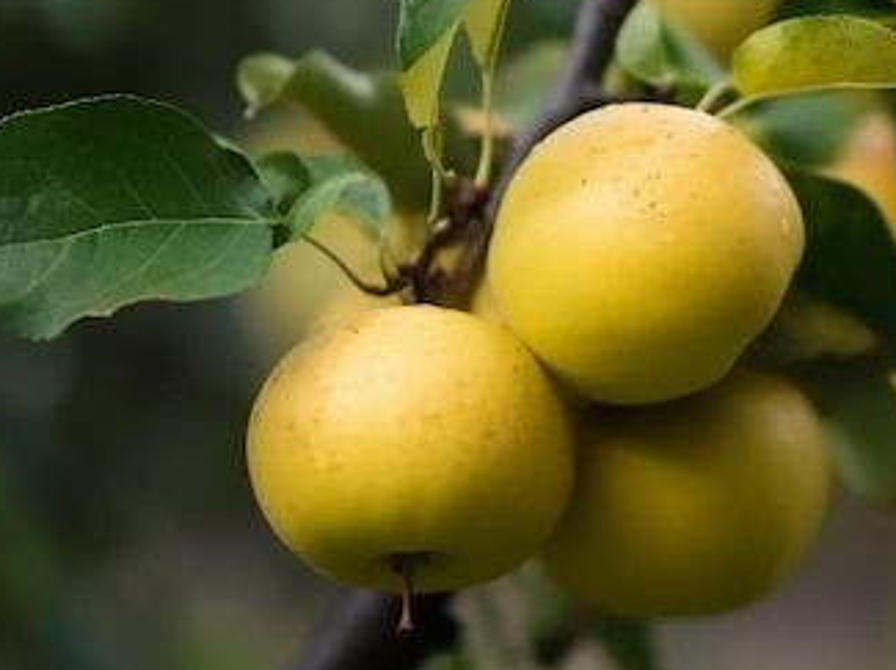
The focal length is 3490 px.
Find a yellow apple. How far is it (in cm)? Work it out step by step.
Location: (409, 450)
Endpoints: (249, 439), (572, 461)
Apparent span = √((572 - 249)² + (461 - 439)²) = 324 px
True span ≈ 6.4 cm
Depth = focal length × true span / apparent span = 3490 × 6.4 / 324 = 68.9 cm
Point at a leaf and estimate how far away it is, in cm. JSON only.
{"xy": [78, 219], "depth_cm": 70.6}
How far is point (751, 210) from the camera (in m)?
0.693
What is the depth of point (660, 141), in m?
0.694
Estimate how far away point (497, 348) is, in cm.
69.5
